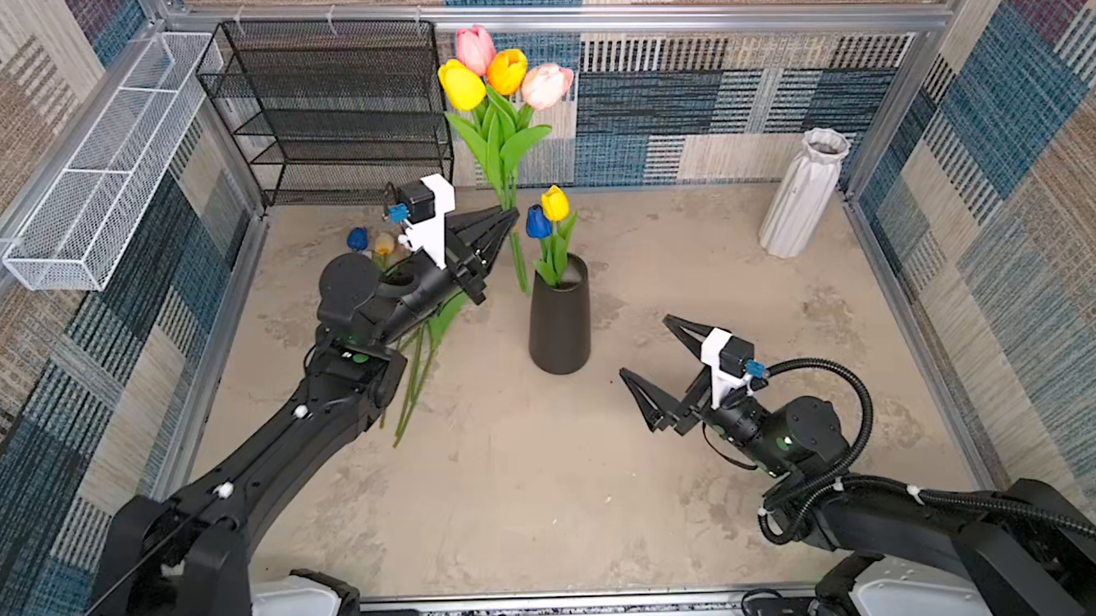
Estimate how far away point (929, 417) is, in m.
0.942
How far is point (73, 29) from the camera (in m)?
0.784
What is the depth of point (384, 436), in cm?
92.2
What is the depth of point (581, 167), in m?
1.248
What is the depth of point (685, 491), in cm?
86.6
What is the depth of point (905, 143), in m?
1.129
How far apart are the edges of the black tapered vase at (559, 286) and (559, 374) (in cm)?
17.0
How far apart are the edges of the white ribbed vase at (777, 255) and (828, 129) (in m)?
0.236
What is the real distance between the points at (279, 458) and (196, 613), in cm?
11.4
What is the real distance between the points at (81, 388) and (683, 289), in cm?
88.6
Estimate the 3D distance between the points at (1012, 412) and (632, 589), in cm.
59.3
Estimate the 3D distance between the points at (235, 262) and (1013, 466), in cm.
131.4
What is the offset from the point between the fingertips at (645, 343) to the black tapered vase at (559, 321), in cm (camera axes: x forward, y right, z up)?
15.4, -9.8, 1.0
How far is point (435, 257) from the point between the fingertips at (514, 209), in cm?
11.1
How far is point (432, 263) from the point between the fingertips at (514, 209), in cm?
11.2
